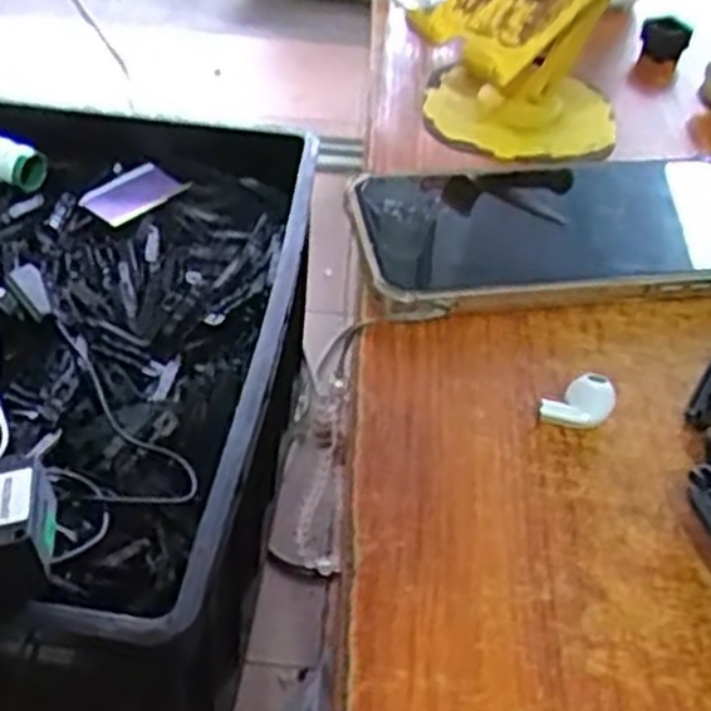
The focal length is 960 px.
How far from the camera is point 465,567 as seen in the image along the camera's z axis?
0.277 m

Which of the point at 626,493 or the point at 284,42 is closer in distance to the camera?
the point at 626,493

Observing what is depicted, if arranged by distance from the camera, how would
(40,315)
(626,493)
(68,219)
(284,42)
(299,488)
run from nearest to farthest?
1. (626,493)
2. (40,315)
3. (68,219)
4. (299,488)
5. (284,42)

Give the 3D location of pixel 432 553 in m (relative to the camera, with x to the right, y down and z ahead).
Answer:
(0.022, 0.057, 0.281)

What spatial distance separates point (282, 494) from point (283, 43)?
1068mm

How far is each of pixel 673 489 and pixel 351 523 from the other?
101 mm

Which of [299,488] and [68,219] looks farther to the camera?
[299,488]

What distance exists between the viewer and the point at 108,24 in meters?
1.913

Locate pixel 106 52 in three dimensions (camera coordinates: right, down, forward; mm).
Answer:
(-443, -539, 1684)

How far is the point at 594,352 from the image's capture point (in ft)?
1.140

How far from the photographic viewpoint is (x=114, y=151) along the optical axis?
999 mm

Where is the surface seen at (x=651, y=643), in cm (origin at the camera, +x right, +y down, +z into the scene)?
(7.9, 7.7, 26.4)

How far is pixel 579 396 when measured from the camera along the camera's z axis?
0.313m

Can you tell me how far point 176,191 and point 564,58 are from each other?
609 mm

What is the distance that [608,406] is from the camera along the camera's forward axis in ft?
1.026

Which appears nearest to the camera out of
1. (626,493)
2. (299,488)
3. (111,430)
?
(626,493)

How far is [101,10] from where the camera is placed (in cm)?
192.3

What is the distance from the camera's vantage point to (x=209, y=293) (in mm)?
864

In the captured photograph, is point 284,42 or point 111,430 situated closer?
point 111,430

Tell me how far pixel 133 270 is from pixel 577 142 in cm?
53.9

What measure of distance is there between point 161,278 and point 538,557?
0.650 meters

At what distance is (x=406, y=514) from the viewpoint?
0.289 metres

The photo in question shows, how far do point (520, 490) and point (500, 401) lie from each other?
3.7 centimetres
